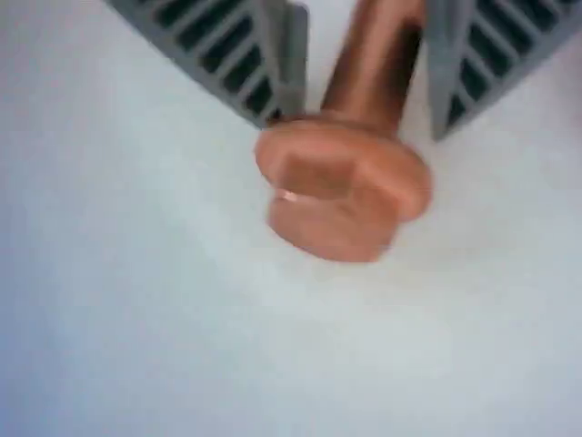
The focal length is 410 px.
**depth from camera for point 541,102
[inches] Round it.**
4

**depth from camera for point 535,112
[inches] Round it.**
4

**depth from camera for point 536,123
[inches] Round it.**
4

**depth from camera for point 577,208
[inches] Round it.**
5

